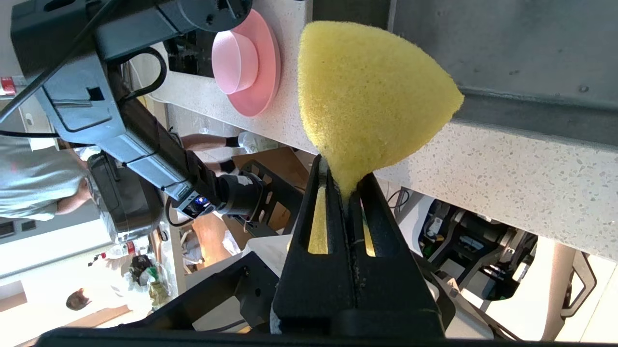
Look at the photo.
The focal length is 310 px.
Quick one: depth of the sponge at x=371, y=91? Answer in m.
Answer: About 0.098 m.
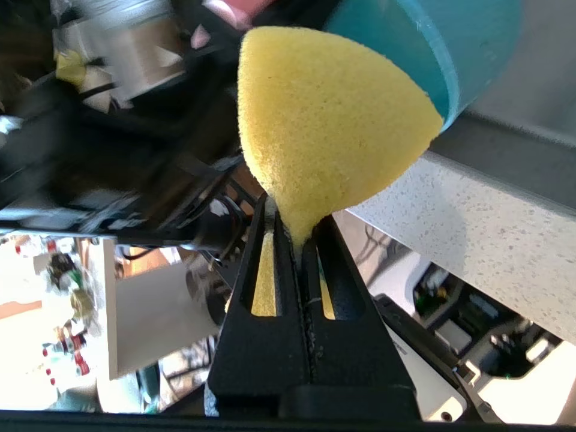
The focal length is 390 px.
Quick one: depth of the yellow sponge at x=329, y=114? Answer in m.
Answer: About 0.100 m.
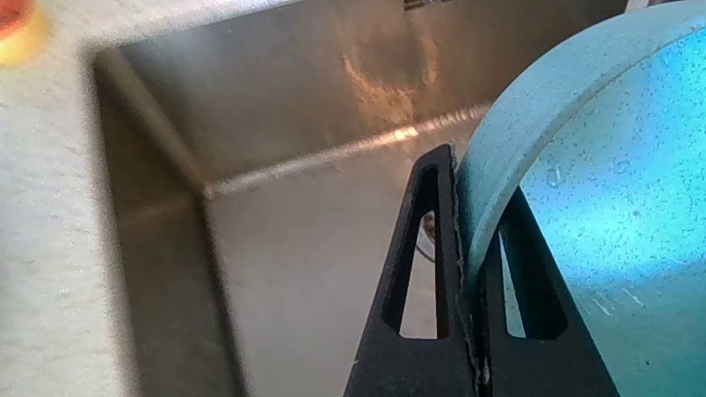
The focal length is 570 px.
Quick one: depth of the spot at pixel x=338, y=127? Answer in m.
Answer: About 0.539 m.
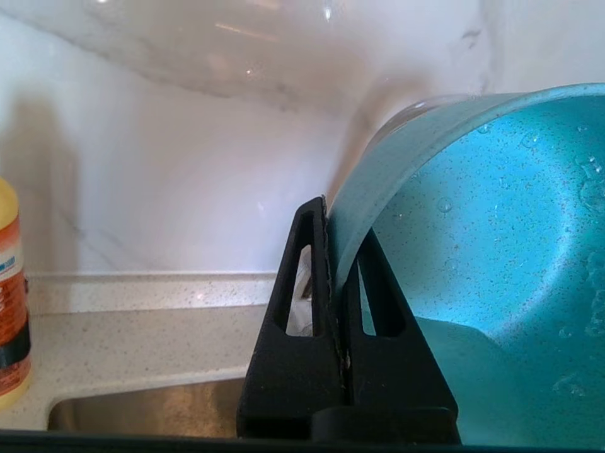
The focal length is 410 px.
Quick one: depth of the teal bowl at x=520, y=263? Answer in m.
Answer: About 0.156 m.
